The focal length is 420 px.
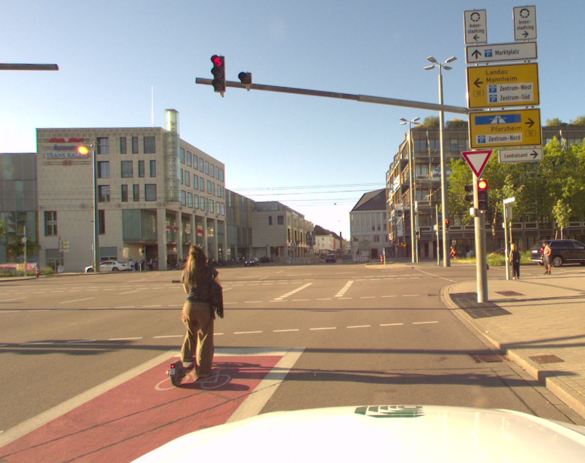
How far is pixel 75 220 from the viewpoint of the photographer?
6909cm

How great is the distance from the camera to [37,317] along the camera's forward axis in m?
11.7

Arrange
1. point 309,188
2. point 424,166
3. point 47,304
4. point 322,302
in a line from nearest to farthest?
point 322,302 < point 47,304 < point 309,188 < point 424,166

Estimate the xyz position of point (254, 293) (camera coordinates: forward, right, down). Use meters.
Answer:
(16.01, -1.22, 2.27)

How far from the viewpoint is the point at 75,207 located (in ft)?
227

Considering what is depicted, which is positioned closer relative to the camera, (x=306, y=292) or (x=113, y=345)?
(x=113, y=345)

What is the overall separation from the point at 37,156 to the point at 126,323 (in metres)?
69.4

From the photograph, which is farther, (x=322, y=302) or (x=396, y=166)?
(x=396, y=166)

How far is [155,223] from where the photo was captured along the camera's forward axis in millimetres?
72173

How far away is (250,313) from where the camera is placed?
411 inches

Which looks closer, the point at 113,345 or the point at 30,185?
the point at 113,345

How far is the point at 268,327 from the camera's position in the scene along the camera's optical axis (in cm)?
847

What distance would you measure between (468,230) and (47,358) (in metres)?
64.3

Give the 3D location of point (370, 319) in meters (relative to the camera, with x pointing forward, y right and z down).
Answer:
(8.76, 1.73, 1.87)

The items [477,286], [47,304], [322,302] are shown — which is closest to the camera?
[322,302]

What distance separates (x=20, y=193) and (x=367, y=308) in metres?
72.5

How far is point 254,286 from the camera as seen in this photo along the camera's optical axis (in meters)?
19.3

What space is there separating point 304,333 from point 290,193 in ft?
100

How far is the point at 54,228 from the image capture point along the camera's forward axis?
228 feet

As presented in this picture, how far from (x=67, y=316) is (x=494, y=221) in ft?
204

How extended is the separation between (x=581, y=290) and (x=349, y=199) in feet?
78.8

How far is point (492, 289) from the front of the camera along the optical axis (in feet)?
42.5

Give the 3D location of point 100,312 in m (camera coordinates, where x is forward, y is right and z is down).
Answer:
(12.09, -4.75, 2.12)
